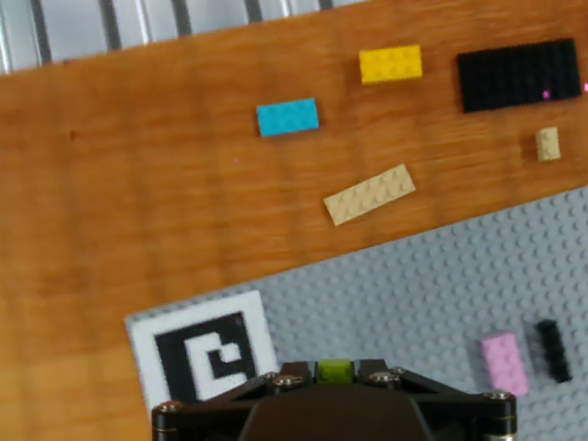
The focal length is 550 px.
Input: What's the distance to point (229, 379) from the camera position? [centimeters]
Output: It's roughly 30.6 cm from the lens.
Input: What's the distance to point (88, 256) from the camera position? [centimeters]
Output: It's roughly 31.8 cm from the lens.
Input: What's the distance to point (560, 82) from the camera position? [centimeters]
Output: It's roughly 29.1 cm from the lens.
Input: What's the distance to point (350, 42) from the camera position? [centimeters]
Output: It's roughly 30.8 cm from the lens.
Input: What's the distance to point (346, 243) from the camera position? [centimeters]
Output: It's roughly 30.5 cm from the lens.
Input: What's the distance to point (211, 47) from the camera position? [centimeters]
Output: It's roughly 31.5 cm from the lens.
